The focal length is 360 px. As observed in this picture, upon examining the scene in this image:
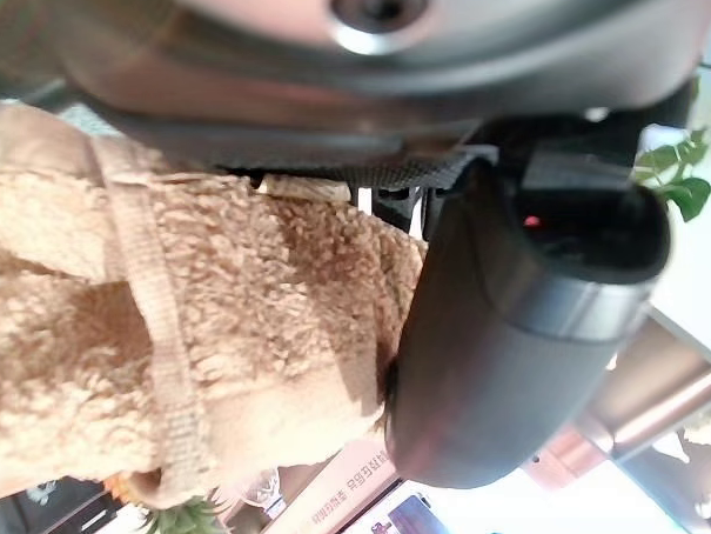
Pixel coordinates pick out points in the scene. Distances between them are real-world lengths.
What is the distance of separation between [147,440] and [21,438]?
0.028 m

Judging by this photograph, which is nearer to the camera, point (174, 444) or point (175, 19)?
point (175, 19)

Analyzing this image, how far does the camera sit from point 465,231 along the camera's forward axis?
0.198 ft

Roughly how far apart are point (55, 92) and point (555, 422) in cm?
14.6

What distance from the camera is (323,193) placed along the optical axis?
0.080 metres

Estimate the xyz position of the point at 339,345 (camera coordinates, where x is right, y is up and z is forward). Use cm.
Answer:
(-0.4, -1.7, 7.7)

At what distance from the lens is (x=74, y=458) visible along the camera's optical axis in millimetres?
77

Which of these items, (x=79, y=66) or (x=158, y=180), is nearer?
(x=79, y=66)

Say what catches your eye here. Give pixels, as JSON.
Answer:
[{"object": "towel", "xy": [176, 358]}]

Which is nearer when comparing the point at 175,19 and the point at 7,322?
the point at 175,19

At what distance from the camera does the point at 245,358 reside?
7.1 centimetres

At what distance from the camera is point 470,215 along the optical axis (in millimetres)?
60

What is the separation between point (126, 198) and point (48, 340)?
3.6cm

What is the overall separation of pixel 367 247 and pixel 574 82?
50mm

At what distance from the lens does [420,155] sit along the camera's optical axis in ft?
0.226

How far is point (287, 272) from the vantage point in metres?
0.077

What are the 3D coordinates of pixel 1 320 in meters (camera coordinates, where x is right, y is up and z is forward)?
(-0.075, -0.011, 0.078)

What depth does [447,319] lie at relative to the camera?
2.57 inches
